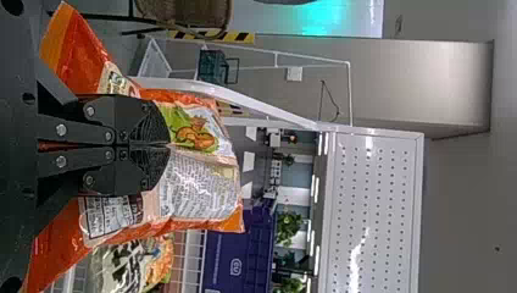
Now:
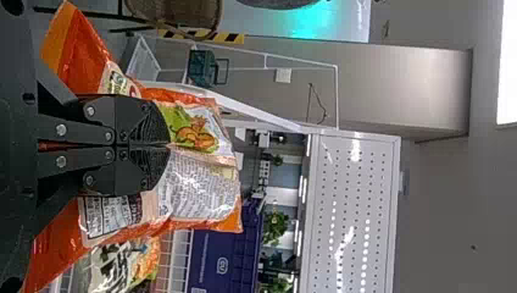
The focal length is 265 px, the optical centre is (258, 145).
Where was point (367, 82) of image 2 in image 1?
[381, 78]
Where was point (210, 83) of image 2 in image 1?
[220, 83]
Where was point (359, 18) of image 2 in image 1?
[371, 14]
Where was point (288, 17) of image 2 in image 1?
[298, 15]
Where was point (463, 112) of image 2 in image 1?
[484, 107]
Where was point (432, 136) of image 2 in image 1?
[450, 132]
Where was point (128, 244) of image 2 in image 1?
[140, 248]
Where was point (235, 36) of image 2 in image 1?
[246, 34]
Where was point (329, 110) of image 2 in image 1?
[342, 107]
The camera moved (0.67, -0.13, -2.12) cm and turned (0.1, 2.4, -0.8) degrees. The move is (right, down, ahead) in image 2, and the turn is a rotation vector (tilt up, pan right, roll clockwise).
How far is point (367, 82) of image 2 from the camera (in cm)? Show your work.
Match in image 1: (381, 78)
Lens distortion: small
Corrected for the turn = (381, 78) rotated by (-0.1, -2.4, 0.8) degrees = (369, 81)
Shift in x = 369 - 367 = 2 px, too small to triangulate
Estimated depth ≈ 219.3 cm
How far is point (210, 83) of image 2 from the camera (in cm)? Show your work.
Match in image 1: (220, 83)
Lens distortion: small
Corrected for the turn = (220, 83) rotated by (-0.1, -2.4, 0.8) degrees = (209, 82)
Shift in x = 209 - 210 = -1 px, too small to triangulate
Estimated depth ≈ 206.1 cm
